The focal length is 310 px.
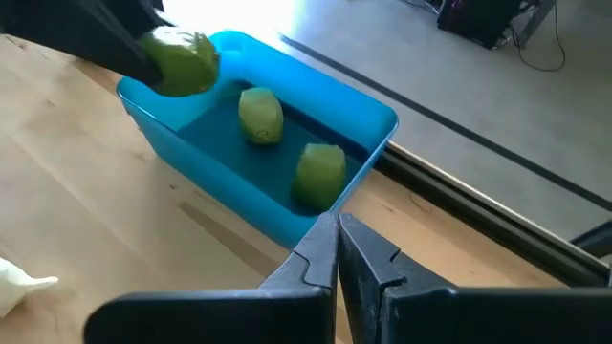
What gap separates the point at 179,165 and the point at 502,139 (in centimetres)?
182.1

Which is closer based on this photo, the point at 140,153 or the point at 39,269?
the point at 39,269

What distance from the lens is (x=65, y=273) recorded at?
203 millimetres

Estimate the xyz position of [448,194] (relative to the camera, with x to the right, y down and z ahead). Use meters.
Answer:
(0.116, 0.019, 0.265)

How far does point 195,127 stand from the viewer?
29.4cm

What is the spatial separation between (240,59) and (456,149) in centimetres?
149.9

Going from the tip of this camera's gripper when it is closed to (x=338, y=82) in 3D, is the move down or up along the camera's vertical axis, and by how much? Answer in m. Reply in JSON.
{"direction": "up", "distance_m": 0.093}

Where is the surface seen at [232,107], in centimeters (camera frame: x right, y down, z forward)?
(-8.1, -6.6, 31.6)

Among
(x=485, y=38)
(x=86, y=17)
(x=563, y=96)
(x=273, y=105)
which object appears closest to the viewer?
(x=86, y=17)

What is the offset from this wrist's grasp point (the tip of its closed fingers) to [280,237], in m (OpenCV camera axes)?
(-0.032, 0.027, 0.107)

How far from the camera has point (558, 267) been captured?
24.0cm

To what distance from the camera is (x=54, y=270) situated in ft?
0.667

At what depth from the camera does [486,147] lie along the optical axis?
160.3cm

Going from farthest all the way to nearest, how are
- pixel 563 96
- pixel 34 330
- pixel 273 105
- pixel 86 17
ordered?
pixel 563 96 → pixel 273 105 → pixel 34 330 → pixel 86 17

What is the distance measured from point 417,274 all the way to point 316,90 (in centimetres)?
23.0

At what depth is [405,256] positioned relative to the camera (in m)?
0.072

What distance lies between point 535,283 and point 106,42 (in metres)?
0.337

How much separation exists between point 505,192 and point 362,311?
5.303ft

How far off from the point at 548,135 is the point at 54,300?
2.174 metres

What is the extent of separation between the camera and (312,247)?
0.076 m

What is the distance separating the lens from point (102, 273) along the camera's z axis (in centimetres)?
20.6

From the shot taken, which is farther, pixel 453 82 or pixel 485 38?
pixel 485 38

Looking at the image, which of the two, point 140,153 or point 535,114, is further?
point 535,114

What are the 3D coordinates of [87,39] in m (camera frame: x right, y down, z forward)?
(-0.125, -0.074, 0.170)

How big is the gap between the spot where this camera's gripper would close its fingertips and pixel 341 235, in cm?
2.2

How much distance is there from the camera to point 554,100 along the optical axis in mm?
1954

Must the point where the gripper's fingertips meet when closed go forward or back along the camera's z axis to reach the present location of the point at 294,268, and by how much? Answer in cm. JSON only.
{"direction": "back", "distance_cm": 4.4}
